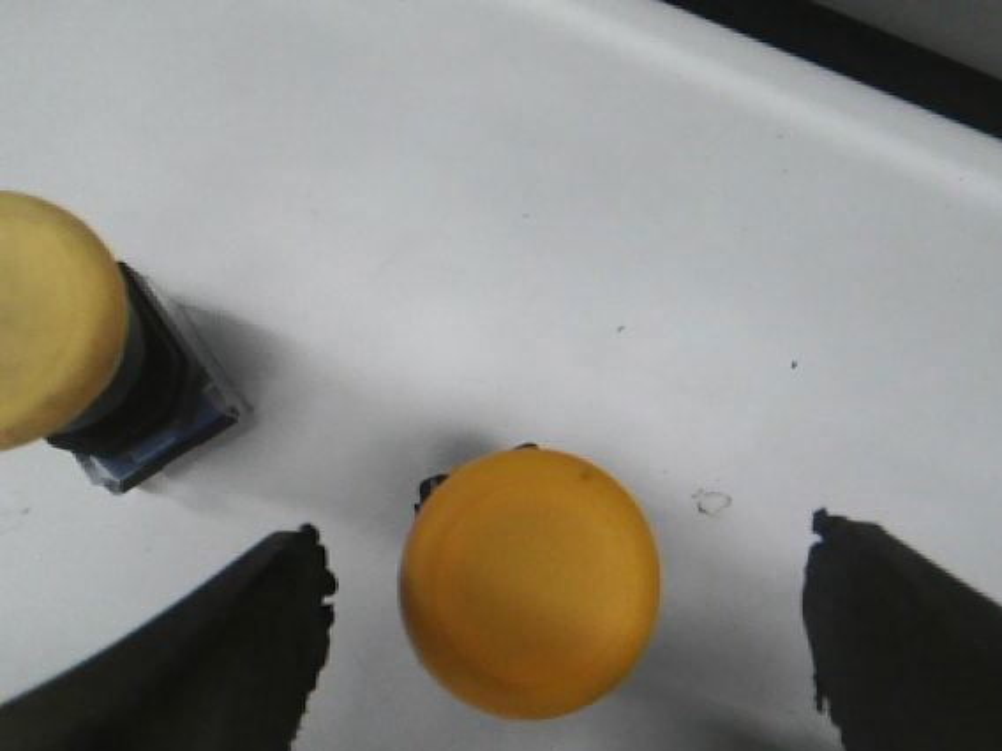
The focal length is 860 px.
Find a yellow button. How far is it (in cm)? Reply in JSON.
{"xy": [531, 556], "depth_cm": 12.7}
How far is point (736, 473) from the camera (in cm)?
20.8
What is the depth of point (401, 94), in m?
0.213
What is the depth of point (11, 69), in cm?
20.1
